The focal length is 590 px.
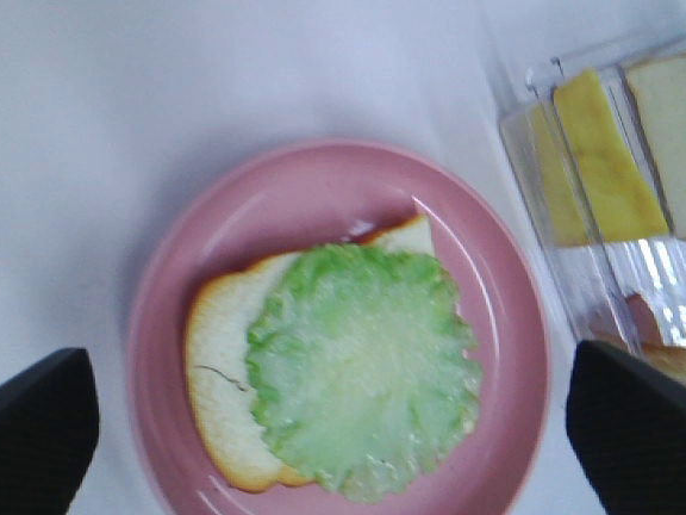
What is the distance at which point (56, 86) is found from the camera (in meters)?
0.256

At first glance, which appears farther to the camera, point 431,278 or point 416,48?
point 416,48

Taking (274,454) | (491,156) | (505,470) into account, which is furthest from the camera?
(491,156)

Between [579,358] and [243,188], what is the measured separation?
0.179 meters

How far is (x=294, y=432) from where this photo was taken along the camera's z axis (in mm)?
265

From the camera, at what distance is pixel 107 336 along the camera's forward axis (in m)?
0.264

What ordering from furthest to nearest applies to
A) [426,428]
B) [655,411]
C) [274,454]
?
[426,428], [274,454], [655,411]

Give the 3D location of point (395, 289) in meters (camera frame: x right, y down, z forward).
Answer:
(0.025, 0.015, 0.284)

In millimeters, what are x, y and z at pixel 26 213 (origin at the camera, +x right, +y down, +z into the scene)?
(-136, -19, 252)

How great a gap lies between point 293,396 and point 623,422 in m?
0.179

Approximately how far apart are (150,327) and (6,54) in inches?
5.22

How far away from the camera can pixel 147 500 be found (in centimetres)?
26.9

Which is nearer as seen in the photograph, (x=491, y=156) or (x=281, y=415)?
(x=281, y=415)

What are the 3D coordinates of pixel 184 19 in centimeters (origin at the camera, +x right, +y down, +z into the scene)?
(-7.6, -11.3, 27.5)

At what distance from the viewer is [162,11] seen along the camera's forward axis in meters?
0.272

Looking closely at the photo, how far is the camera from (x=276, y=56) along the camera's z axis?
0.959 ft

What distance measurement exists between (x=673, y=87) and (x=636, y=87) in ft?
0.076

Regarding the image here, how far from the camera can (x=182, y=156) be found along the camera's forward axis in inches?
10.84

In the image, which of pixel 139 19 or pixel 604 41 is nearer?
pixel 139 19

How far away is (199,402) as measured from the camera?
255 mm

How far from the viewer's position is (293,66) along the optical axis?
0.970 ft

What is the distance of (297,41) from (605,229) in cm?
18.1

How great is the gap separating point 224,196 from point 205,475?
4.92 inches
